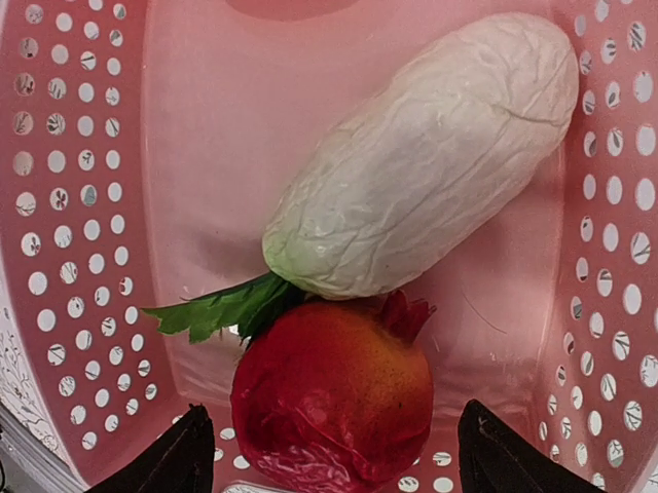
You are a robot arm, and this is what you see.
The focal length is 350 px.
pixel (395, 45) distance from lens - 0.121 metres
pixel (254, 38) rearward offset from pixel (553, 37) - 0.052 metres
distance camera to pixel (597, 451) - 0.076 metres
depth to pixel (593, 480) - 0.073 metres
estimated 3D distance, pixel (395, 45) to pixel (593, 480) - 0.173 metres
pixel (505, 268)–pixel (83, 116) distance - 0.185 metres
